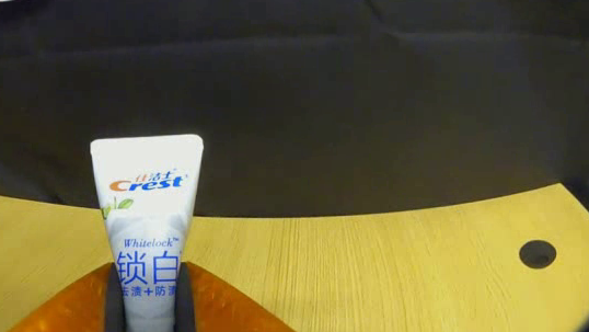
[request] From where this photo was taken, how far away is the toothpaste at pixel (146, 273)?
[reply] I'd estimate 12.0 centimetres.
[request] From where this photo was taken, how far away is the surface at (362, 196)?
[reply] I'd estimate 43.3 centimetres.
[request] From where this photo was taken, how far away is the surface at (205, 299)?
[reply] I'd estimate 11.6 centimetres.
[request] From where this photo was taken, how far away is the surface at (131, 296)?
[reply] I'd estimate 11.5 centimetres.
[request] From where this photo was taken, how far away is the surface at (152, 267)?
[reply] I'd estimate 12.1 centimetres.
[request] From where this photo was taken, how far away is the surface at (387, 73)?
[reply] I'd estimate 33.0 centimetres.
